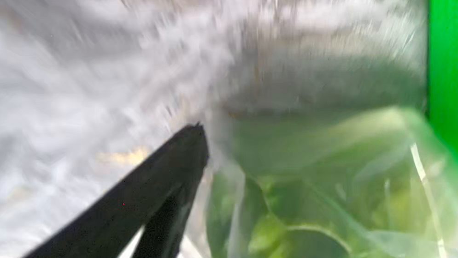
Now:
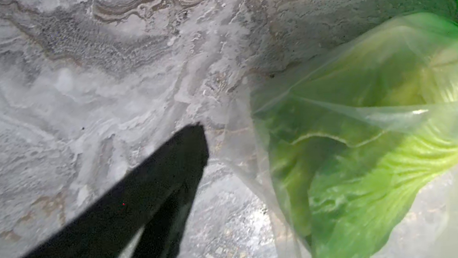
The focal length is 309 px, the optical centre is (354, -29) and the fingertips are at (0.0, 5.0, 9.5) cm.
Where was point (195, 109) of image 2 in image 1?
[140, 130]
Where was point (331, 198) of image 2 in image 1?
out of view
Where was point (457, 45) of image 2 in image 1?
[443, 159]
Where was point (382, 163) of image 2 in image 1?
out of view
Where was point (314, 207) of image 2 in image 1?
out of view
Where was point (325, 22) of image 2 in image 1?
[310, 78]
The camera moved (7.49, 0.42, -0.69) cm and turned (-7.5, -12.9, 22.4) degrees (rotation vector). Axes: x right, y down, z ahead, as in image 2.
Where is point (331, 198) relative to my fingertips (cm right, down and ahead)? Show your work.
Match in image 1: out of view, so can't triangulate
Depth ≈ 17.9 cm
Right of the camera ≈ -1.3 cm
Down from the camera ≈ 12.3 cm
From the fingertips = (right, down, depth) - fingertips = (-1.3, 12.3, 17.9) - (0.0, 5.0, 9.5) = (-1.3, 7.3, 8.4) cm
Between the fingers? no
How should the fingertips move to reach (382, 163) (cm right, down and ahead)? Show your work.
Match in image 1: out of view, so can't triangulate
Depth ≈ 18.6 cm
Right of the camera ≈ 1.7 cm
Down from the camera ≈ 10.8 cm
From the fingertips = (right, down, depth) - fingertips = (1.7, 10.8, 18.6) - (0.0, 5.0, 9.5) = (1.7, 5.8, 9.1) cm
Between the fingers? no
